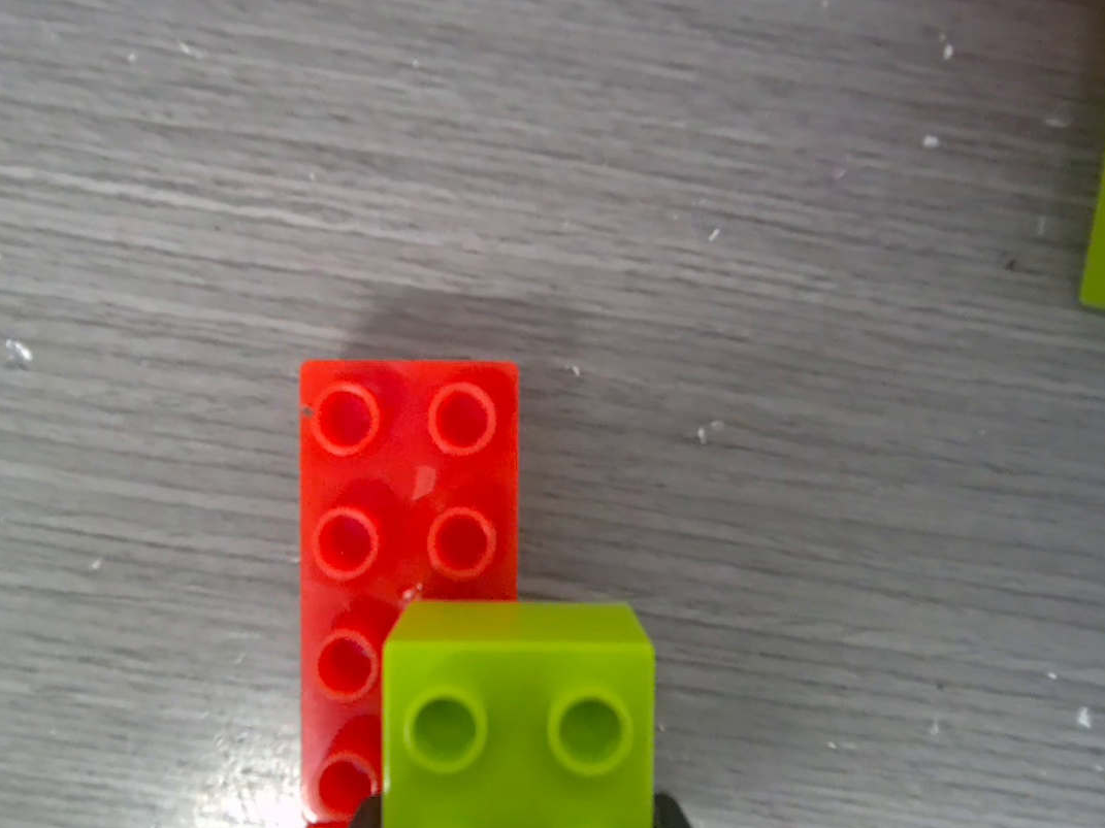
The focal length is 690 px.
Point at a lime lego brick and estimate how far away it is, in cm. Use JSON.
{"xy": [521, 688], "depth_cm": 7.5}
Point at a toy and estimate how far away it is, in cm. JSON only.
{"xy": [404, 430], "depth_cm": 9.9}
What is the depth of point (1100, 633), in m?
0.119
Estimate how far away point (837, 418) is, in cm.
11.8
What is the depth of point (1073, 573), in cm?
11.9
